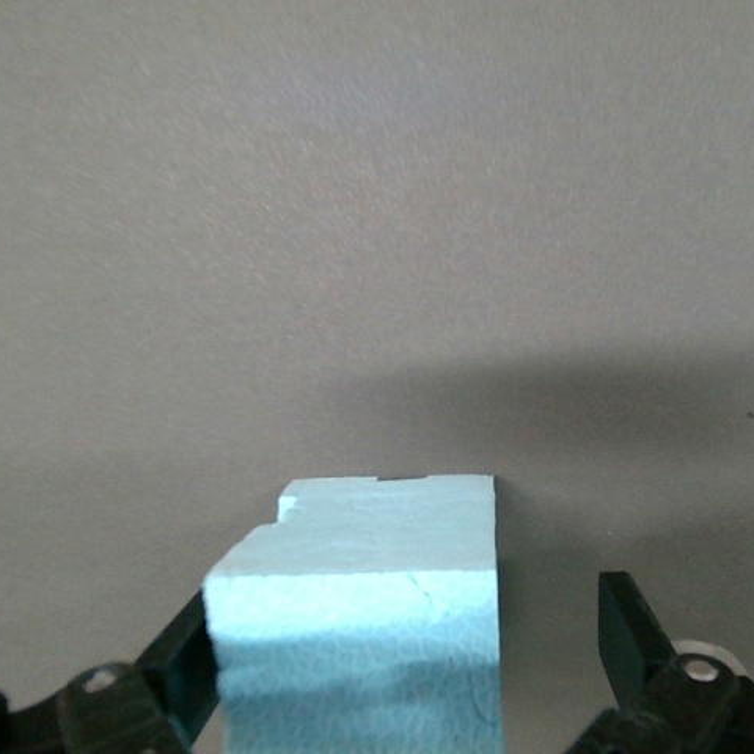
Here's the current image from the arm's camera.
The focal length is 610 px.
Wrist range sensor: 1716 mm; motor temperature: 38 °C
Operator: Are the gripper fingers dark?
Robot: Yes, they're black.
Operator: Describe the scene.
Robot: A light blue, foam-like block with a notched edge sits between two black gripper fingers at the bottom of the view. Behind it is a plain grey-brown surface with soft shadows on the right.
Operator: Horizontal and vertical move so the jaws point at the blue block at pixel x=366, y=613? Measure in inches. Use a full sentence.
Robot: Before approaching the blue block at pixel x=366, y=613, the arm must first move 0.3 inches left and 1.0 inches up.
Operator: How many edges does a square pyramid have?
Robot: A square pyramid has eight edges.
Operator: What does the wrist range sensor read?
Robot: The wrist range sensor reads 1716 mm.
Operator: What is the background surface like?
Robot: A plain grey-brown surface.
